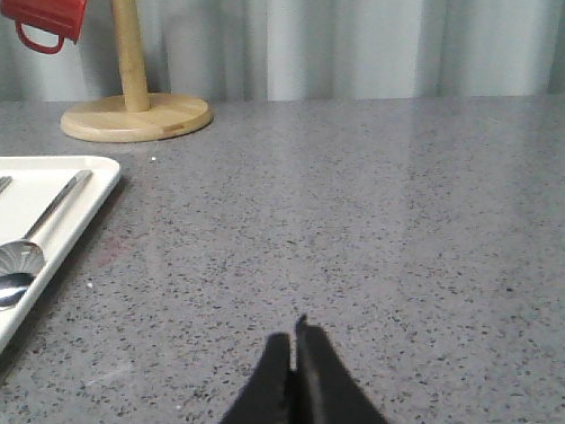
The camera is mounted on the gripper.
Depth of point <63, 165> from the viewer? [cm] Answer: 44.9
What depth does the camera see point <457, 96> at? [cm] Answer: 66.0
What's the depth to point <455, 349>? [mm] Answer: 248
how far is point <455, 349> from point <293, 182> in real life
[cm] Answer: 21.1
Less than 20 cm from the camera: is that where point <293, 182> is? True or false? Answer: false
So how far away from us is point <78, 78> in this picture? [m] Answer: 0.660
